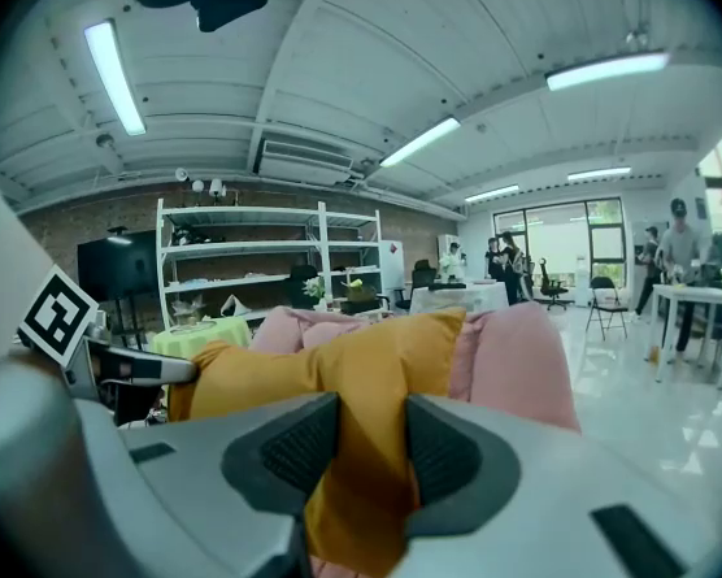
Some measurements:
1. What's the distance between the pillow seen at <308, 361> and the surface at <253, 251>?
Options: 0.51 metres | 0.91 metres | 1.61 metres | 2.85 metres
2.85 metres
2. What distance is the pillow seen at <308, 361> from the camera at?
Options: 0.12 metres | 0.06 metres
0.12 metres
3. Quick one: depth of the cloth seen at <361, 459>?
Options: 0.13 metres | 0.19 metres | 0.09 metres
0.09 metres
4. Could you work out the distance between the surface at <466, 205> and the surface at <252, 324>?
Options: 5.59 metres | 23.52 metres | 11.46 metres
5.59 metres
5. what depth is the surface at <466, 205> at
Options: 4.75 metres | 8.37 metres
4.75 metres
